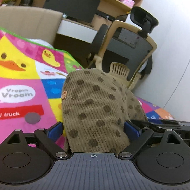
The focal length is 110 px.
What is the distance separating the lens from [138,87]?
1126 millimetres

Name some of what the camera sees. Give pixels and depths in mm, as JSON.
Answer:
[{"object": "wall", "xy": [181, 58], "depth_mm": 674}]

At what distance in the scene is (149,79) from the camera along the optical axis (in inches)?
39.78

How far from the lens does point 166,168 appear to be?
4.0 cm

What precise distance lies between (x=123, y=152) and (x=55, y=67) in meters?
0.516

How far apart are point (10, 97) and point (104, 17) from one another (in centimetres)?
175.1

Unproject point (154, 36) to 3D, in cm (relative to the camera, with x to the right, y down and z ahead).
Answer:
(65.6, -65.0, 97.2)

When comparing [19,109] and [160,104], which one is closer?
[19,109]

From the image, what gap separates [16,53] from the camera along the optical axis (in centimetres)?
30.8

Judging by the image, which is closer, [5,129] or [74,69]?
[5,129]

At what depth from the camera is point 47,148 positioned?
6.5 centimetres

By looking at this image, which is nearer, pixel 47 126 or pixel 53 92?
pixel 47 126

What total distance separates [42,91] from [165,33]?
47.23 inches

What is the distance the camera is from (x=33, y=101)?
0.188 meters

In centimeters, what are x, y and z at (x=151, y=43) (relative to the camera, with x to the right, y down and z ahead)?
(48.1, -43.9, 78.1)

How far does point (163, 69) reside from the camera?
33.55 inches

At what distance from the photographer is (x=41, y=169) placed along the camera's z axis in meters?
0.043

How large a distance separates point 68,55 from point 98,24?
1.134 m
